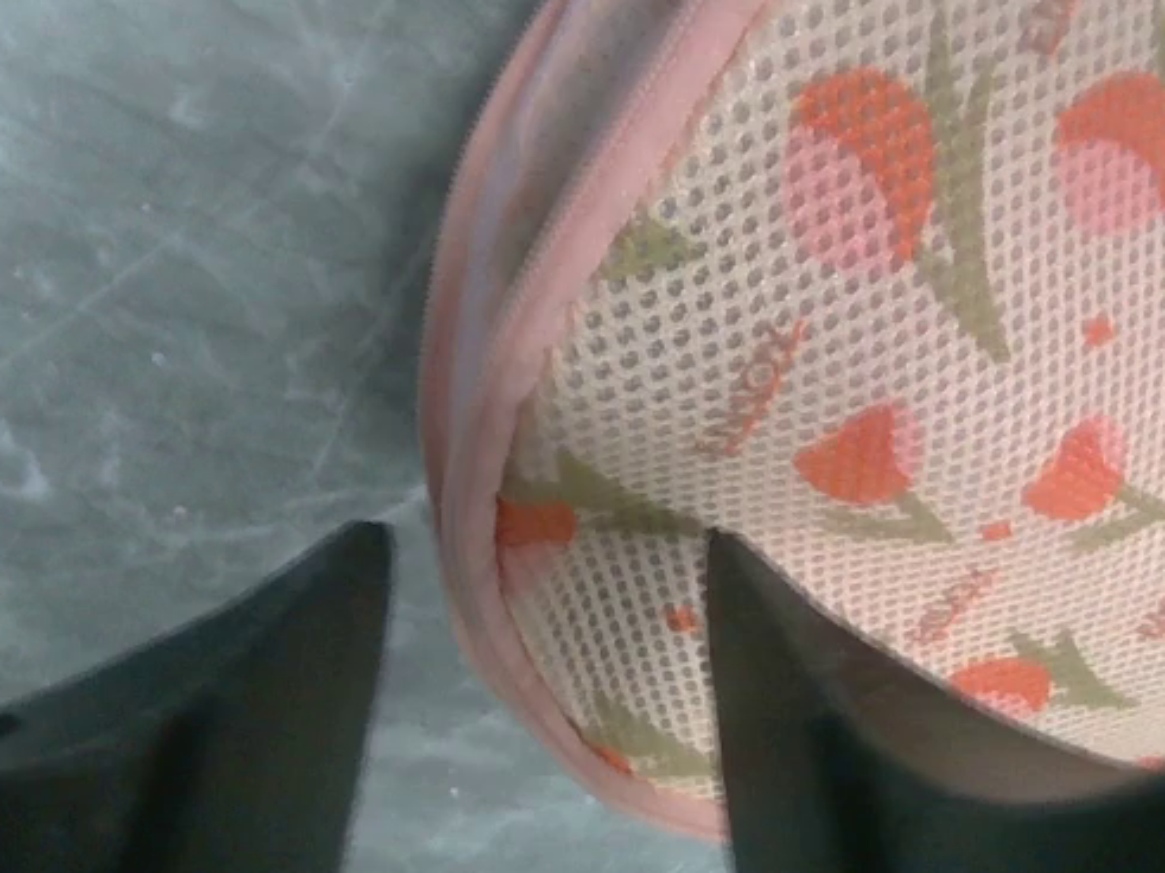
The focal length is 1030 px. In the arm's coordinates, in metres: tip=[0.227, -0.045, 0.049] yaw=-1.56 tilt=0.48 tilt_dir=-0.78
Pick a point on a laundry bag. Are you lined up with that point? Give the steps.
Laundry bag: pixel (957, 285)
Spot straight below the gripper: (546, 541)
Gap right in the image ≈ 0.060 m
Gap up in the image ≈ 0.034 m
Image right, in the arm's axes = (cos(yaw), sin(yaw)) = (cos(-1.56), sin(-1.56)) = (0.011, -1.000)
Image up, in the arm's axes = (-sin(yaw), cos(yaw)) = (1.000, 0.011)
Move = gap right × image right + gap up × image up = 0.060 × (0.011, -1.000) + 0.034 × (1.000, 0.011) = (0.035, -0.060) m
New position = tip + move = (0.227, -0.045) + (0.035, -0.060) = (0.262, -0.105) m
Distance to move = √(0.035² + (-0.060)²) = 0.069 m
Lined up (within 0.02 m)? 0.069 ≥ 0.02, so no
